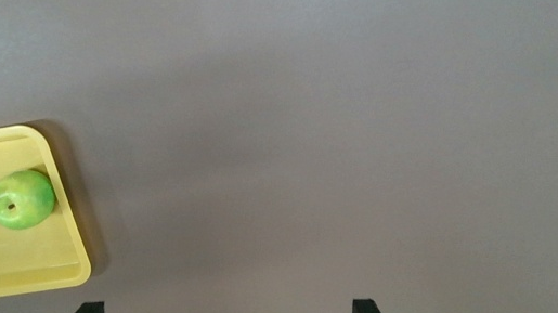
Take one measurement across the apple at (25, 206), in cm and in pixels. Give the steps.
Actual size ≈ 7.9 cm
Endpoints: (9, 174), (35, 226)
Apparent size = √((35 - 9)² + (226 - 174)²) = 58 px
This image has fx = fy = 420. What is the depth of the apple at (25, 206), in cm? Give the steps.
Distance from the camera = focal length · actual size / apparent size = 420 · 7.9 / 58 = 57.2 cm
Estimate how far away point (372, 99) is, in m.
0.572
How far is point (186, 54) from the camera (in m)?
0.560
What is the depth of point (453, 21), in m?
0.535
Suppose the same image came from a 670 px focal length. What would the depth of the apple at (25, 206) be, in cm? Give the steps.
Distance from the camera = focal length · actual size / apparent size = 670 · 7.9 / 58 = 91.3 cm
